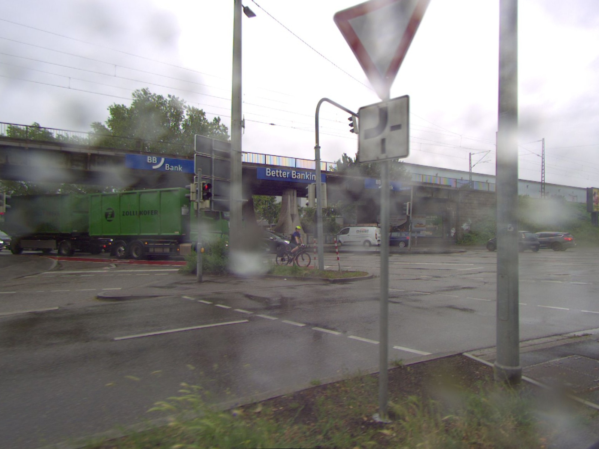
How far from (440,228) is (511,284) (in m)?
42.2

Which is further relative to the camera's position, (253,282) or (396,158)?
(253,282)

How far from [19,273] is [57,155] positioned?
11965mm

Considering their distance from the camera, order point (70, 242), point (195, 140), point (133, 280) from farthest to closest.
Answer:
1. point (70, 242)
2. point (195, 140)
3. point (133, 280)

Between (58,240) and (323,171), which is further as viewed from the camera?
(323,171)

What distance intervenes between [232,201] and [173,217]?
7.20m

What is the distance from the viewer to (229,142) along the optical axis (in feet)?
45.7

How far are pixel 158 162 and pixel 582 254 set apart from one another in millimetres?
24088

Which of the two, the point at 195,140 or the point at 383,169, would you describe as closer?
the point at 383,169

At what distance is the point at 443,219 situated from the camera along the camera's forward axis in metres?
43.0

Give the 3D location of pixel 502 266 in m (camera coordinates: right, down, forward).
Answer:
(1.81, 0.37, 3.33)

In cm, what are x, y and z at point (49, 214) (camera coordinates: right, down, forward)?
(-1617, -60, 2340)

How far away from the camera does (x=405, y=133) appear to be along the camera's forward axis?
2588 mm

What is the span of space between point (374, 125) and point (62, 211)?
1003 inches

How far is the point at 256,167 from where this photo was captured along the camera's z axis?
28984mm

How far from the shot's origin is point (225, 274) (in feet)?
42.9

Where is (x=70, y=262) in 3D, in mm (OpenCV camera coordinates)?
(-11253, 1775, 17761)

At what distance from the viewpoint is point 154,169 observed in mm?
26005

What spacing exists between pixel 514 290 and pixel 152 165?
81.4 ft

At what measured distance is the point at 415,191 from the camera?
4085 centimetres

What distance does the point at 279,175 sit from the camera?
30051 millimetres

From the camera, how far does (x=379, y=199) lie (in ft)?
8.63

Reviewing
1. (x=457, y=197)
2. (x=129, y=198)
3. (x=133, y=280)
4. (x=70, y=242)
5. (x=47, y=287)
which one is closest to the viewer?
(x=47, y=287)
